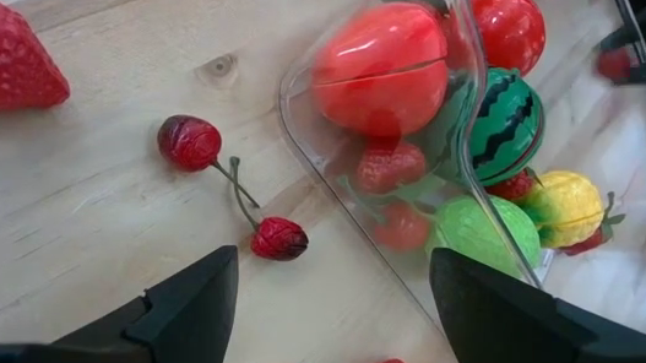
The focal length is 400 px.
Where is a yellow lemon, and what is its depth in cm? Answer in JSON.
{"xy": [563, 205], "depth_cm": 23.6}
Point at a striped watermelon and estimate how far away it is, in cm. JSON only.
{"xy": [506, 124], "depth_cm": 17.7}
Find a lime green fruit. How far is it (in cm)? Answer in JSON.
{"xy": [481, 234], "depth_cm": 18.8}
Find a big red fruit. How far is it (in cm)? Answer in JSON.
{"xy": [381, 69], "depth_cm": 15.7}
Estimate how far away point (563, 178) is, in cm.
24.5
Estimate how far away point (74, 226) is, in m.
0.138
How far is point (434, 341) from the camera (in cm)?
22.7
